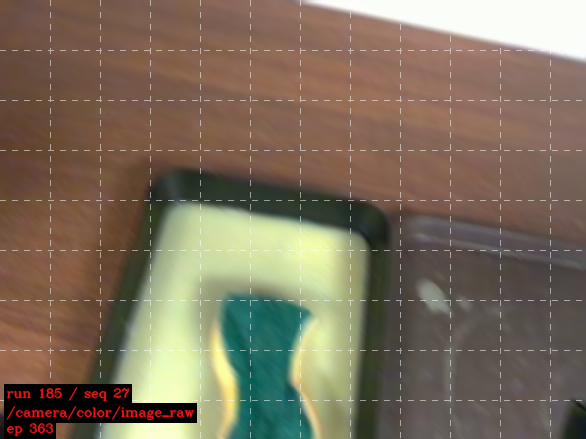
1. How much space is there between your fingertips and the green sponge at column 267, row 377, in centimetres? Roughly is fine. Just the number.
27
